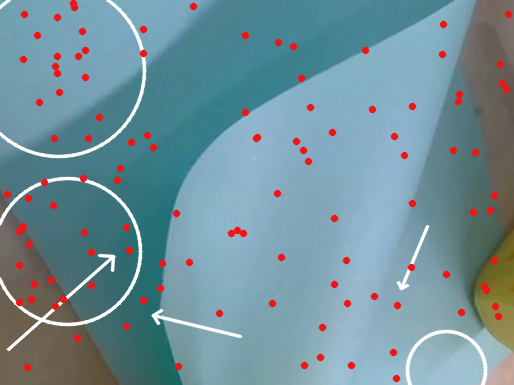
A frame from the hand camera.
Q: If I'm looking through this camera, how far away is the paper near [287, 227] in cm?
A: 10.8
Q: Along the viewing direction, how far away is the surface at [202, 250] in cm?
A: 9.9
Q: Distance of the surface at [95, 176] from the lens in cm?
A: 8.9
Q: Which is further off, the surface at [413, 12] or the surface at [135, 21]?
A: surface at [413, 12]
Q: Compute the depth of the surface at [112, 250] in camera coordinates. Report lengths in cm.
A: 9.2
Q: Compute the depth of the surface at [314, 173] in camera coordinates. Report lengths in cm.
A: 11.0
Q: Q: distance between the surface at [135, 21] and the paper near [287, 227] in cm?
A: 4.5
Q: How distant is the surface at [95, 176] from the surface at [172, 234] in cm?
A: 1.7
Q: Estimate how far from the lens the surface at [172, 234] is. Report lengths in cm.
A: 9.7
